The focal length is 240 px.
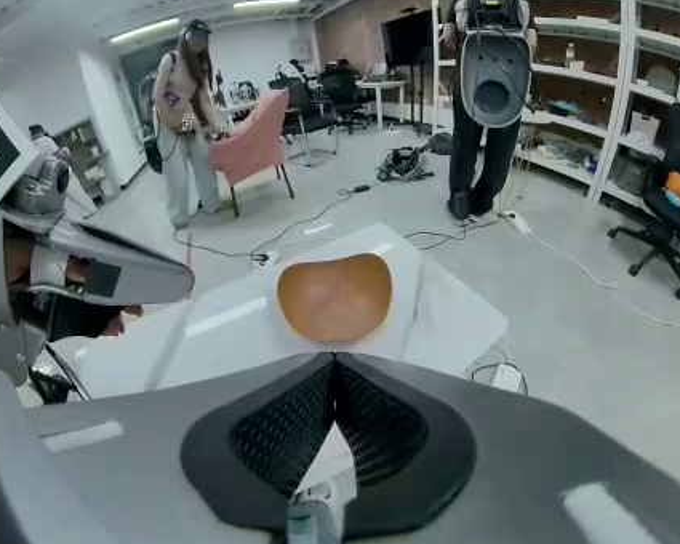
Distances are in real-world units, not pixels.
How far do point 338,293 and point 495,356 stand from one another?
0.699m

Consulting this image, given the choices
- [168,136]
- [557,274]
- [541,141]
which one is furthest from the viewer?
[541,141]

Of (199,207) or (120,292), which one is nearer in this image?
(120,292)

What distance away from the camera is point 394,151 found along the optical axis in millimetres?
2123

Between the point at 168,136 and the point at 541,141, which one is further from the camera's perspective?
the point at 541,141

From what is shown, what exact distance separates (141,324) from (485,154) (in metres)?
1.667

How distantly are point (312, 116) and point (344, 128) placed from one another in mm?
1373

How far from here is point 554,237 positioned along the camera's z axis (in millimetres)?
1212

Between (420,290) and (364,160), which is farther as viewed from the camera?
(364,160)

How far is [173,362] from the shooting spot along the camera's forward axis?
1.585 feet

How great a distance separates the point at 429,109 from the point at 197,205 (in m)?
3.383

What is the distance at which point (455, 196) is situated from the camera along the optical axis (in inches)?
51.48

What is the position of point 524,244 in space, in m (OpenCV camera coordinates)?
(1.077, -0.132, 1.215)

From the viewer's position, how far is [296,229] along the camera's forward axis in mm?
1567

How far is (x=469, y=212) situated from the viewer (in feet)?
4.444

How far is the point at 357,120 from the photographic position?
3.792 metres

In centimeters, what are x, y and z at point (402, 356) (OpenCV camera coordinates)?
(11.9, 16.4, 45.9)

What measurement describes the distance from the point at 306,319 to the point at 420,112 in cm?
378.5

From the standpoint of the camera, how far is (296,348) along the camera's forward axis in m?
0.496

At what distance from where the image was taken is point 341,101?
334.1 centimetres

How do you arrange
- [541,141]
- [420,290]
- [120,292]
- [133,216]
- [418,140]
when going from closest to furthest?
1. [120,292]
2. [420,290]
3. [541,141]
4. [133,216]
5. [418,140]

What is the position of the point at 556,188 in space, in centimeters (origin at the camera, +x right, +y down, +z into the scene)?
(190.9, -66.5, 162.1)

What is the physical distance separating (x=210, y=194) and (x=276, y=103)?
2.982 feet
